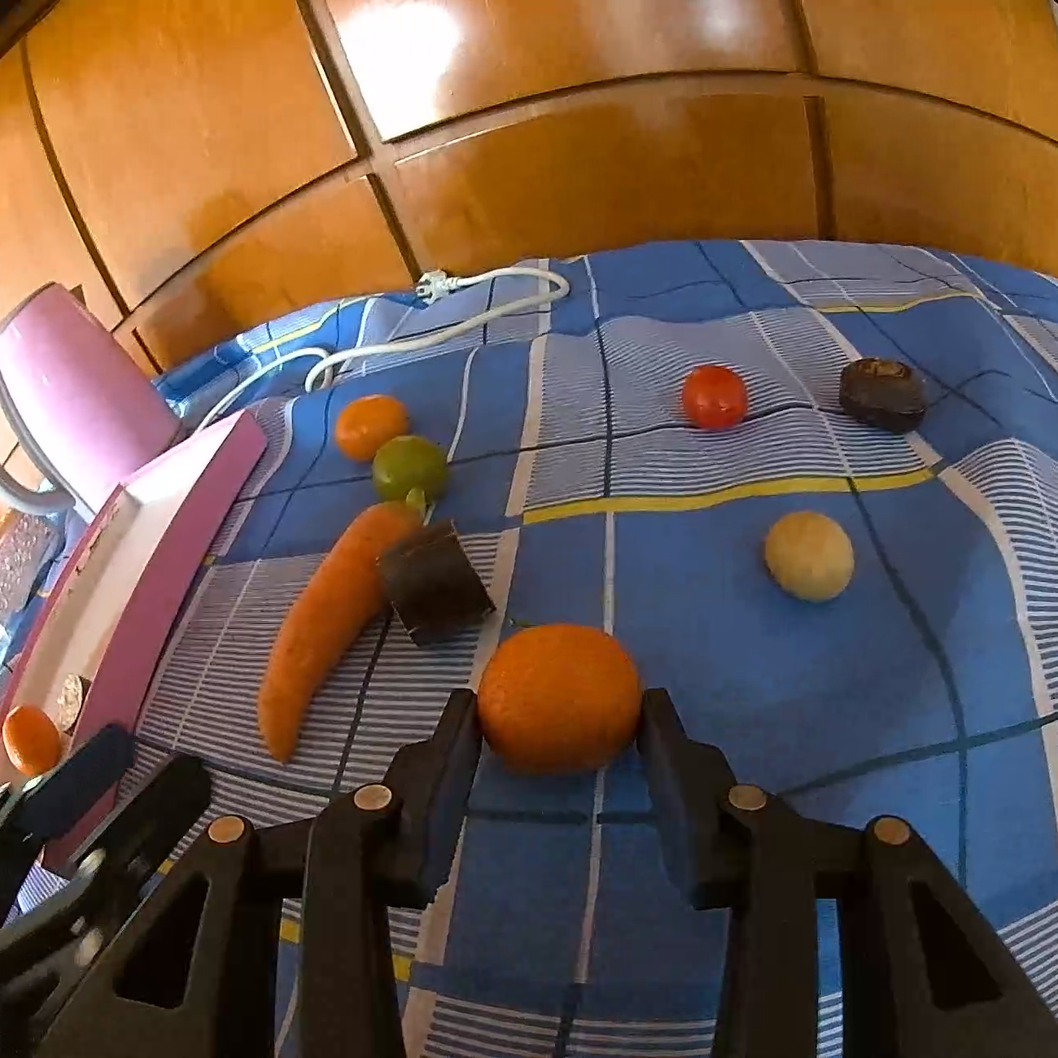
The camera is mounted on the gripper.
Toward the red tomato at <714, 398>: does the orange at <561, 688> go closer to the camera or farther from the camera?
farther

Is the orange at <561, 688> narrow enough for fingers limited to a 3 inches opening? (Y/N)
Y

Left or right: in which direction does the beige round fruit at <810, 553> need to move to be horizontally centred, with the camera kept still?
left

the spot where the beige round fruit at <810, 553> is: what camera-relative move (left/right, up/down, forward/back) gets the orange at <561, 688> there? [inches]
right: 2.8 inches, then up: 1.2 inches, then forward: 1.0 inches

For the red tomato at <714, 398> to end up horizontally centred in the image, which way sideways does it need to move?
left

